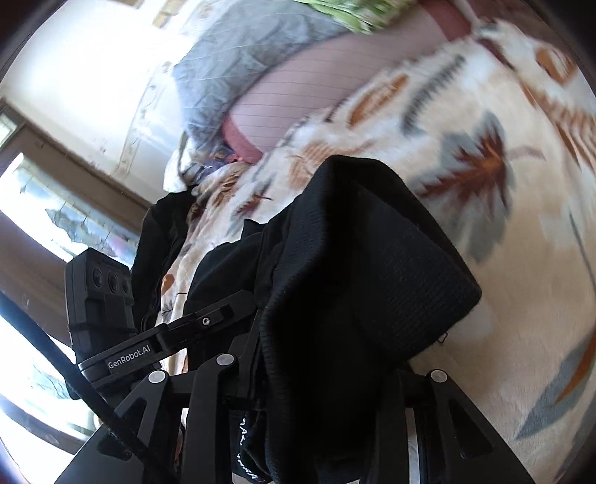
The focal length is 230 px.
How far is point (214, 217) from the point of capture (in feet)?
1.903

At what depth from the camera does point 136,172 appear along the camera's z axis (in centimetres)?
110.3

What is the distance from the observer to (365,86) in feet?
1.267

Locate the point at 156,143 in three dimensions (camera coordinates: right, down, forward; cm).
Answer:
(-74.5, -60.7, 96.2)

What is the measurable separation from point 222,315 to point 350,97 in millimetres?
502

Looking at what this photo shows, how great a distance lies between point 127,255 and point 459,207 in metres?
1.426

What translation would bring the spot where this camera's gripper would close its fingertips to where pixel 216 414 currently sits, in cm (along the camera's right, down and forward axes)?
(-2.4, 1.1, -7.6)

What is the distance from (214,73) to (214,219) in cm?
42.2

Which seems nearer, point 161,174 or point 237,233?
point 237,233

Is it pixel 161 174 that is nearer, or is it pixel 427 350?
pixel 427 350

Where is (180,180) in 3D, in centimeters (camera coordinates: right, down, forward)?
(-43.4, -28.7, 75.8)

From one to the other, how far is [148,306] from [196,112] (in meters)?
0.625

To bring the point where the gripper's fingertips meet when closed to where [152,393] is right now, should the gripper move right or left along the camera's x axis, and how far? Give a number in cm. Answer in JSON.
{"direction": "left", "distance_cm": 5.1}

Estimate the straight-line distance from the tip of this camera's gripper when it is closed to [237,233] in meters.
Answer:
0.322

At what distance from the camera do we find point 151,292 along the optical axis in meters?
0.627

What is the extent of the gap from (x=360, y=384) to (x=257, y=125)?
2.149ft

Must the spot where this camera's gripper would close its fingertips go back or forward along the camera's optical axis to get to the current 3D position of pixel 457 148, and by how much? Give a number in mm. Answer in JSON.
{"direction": "forward", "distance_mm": 32}

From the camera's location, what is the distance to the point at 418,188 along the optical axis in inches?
7.22

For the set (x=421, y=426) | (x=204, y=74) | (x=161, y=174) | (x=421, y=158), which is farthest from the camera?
(x=161, y=174)

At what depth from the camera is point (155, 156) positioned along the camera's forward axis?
3.411 feet

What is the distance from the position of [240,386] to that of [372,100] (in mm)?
437

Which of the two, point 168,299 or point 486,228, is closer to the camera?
point 486,228

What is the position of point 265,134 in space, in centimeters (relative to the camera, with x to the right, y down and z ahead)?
(-8.2, -34.4, 57.9)

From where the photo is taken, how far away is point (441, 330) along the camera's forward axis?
64mm

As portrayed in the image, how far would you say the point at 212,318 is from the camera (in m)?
0.132

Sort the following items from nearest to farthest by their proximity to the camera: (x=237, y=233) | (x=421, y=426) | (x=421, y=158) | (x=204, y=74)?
(x=421, y=426) → (x=421, y=158) → (x=237, y=233) → (x=204, y=74)

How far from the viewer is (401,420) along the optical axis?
50 millimetres
